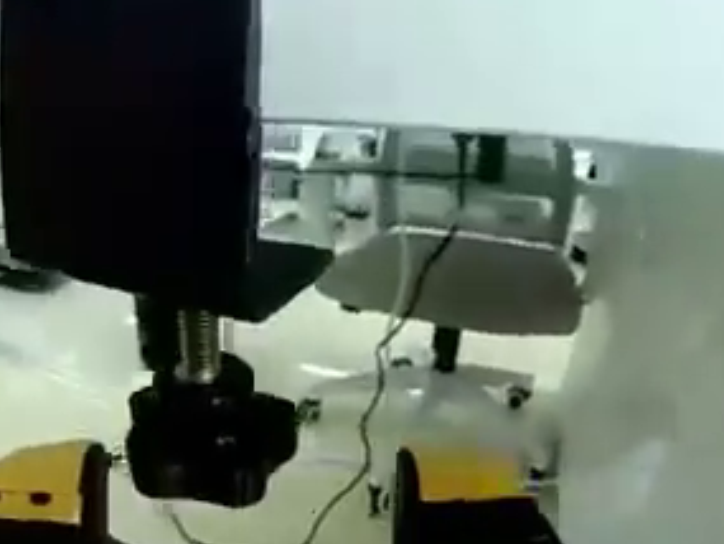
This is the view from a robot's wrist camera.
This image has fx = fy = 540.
Tell me how far into the scene the black retaining clip @ (207, 438) sits, measured from the camera. I need it in mm. Leave out the unit.
94
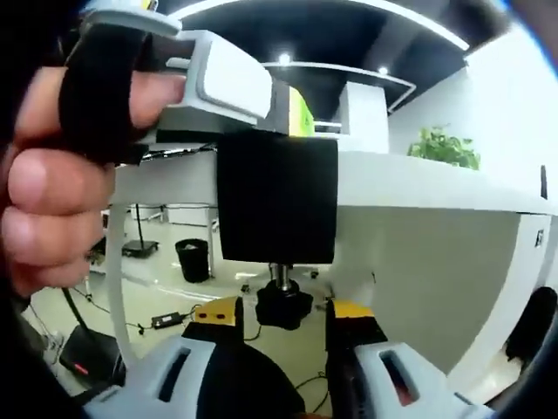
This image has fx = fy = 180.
Tell me how far into the scene the white desk @ (436, 188) sits, measured from the camera. I need it in mm. Leave out the unit.
68
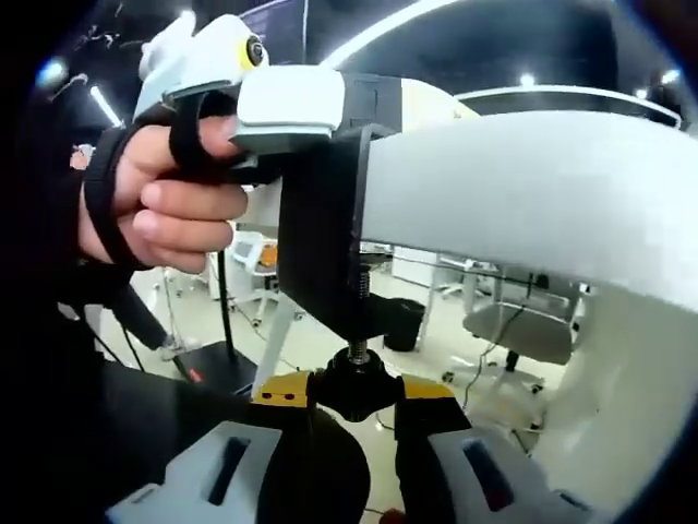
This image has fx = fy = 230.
Tell me how far into the scene the rigid black clamp fixture @ (323, 235) sits, measured from the camera. I need it in mm. Leave out the unit.
61
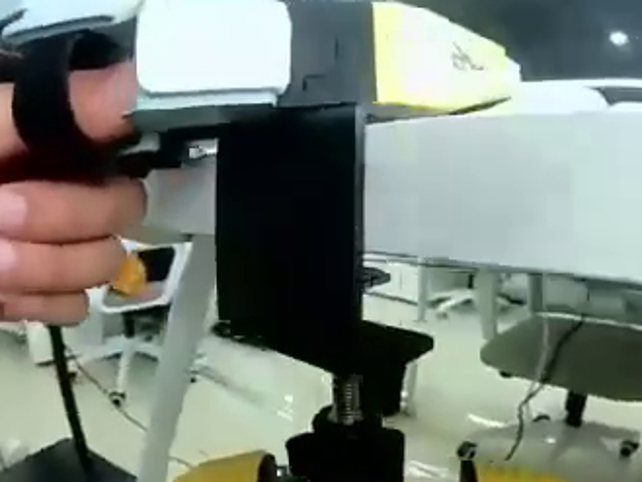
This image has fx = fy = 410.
Tell me how far into the scene the black C-shaped fixture @ (297, 268) sits, measured from the camera. I need it in mm. Leave out the unit.
91
